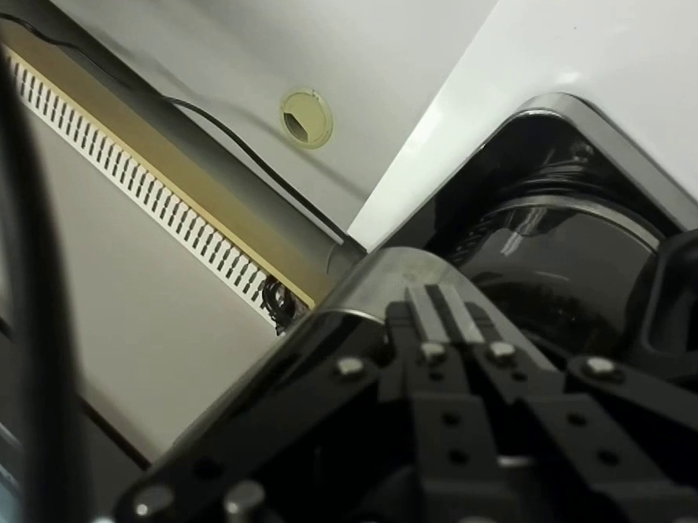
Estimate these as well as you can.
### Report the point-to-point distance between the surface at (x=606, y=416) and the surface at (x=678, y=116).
33 cm

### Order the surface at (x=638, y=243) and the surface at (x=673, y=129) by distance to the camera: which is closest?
The surface at (x=638, y=243)

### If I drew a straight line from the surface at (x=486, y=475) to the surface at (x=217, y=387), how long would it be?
51 cm

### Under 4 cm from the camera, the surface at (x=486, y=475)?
No

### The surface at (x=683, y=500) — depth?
8 cm

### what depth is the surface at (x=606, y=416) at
10 cm

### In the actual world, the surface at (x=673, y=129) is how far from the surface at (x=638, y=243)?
10 cm

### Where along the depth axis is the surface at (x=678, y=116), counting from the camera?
36 cm

